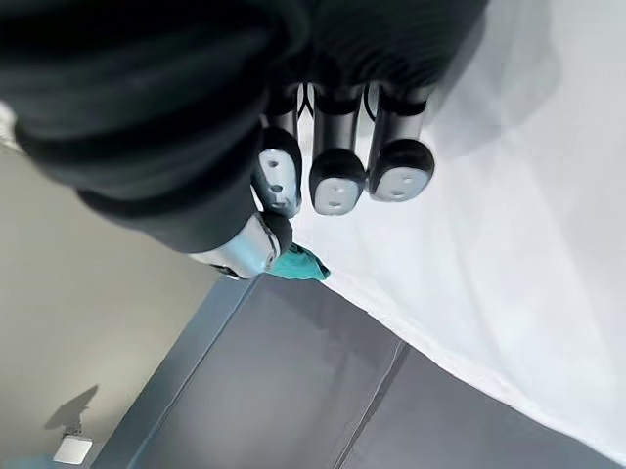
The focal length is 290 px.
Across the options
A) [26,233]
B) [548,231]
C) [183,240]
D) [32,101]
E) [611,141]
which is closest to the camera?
[32,101]

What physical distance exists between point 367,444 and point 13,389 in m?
1.288

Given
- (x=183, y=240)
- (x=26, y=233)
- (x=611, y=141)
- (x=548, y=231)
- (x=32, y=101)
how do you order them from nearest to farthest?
1. (x=32, y=101)
2. (x=183, y=240)
3. (x=611, y=141)
4. (x=548, y=231)
5. (x=26, y=233)

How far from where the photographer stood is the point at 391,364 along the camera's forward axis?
1.071 metres

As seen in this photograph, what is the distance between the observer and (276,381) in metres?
1.233

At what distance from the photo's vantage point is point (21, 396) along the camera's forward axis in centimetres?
107.7

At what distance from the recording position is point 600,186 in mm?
119

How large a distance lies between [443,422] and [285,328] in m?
0.667

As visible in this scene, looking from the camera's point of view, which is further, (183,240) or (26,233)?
(26,233)

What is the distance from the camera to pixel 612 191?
11.7cm

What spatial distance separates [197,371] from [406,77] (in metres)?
1.568

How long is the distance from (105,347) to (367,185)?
150.4cm

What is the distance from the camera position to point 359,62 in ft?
0.229

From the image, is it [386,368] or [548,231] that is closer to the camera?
[548,231]

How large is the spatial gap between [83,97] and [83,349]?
4.948ft

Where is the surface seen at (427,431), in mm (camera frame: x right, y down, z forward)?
(403, 608, 966)

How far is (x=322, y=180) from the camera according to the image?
101mm

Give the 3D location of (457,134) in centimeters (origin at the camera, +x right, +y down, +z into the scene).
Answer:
(7.2, -5.3, 13.9)

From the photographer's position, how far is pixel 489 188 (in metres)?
0.158

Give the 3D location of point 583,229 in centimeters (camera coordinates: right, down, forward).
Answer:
(13.2, -0.8, 13.9)

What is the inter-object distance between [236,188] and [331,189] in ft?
0.148

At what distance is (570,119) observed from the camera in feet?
0.348

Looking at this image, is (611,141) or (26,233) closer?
(611,141)
